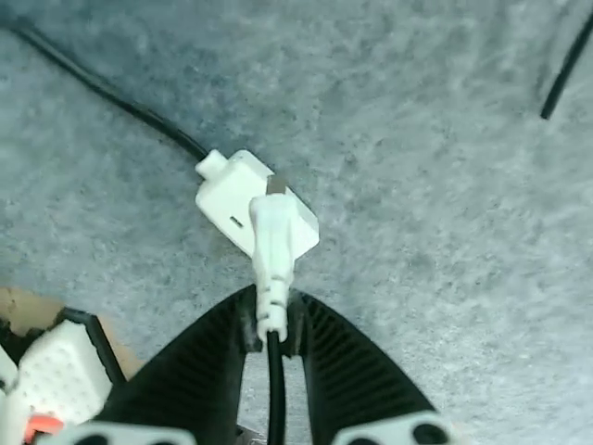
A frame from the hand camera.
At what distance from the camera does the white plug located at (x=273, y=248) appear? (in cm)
12.6 cm
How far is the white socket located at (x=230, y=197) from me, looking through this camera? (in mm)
164 mm
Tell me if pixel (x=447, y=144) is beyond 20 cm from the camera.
no
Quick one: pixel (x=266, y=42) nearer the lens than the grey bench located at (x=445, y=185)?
yes
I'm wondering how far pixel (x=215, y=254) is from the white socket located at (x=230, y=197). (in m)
0.044 m
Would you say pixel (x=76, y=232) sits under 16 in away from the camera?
yes
